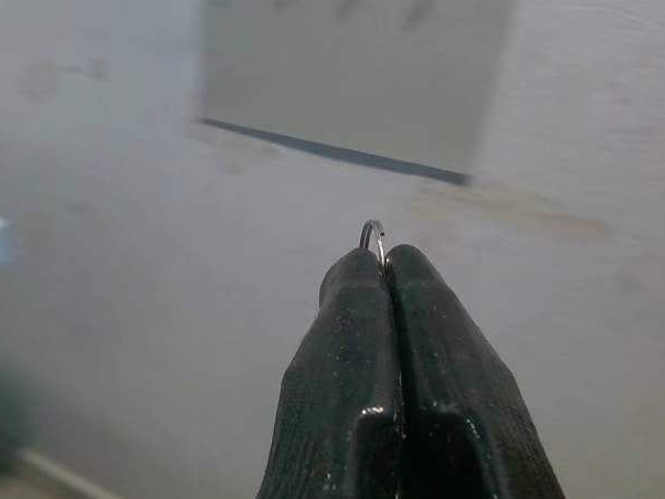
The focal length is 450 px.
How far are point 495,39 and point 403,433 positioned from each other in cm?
35.9

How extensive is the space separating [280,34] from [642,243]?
1.169 ft

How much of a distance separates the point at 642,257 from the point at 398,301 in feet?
1.197

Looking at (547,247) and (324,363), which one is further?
(547,247)

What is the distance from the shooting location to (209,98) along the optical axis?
461 millimetres

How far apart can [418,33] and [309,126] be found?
126 mm

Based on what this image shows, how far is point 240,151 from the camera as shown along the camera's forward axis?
1.529 feet

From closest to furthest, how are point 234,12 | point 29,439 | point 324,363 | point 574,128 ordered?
point 324,363 → point 574,128 → point 234,12 → point 29,439

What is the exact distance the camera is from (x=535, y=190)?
367 millimetres

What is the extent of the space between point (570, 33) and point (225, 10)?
30.2 cm

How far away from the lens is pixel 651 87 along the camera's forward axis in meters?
0.317

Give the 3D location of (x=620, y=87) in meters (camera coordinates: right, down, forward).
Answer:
(0.212, -0.119, 0.323)

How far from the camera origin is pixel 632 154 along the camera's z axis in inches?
13.11

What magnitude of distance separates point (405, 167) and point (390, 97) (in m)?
0.062

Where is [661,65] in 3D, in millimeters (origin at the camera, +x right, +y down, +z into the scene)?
(233, -131, 311)

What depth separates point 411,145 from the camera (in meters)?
0.393

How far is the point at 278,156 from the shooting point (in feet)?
1.475

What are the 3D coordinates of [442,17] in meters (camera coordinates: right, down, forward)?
(0.088, -0.185, 0.351)

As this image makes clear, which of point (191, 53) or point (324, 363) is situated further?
point (191, 53)

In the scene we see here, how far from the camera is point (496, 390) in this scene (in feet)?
0.199

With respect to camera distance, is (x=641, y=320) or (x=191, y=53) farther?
(x=191, y=53)

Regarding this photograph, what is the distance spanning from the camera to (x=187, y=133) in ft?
1.592

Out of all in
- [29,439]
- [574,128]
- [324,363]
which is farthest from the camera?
[29,439]
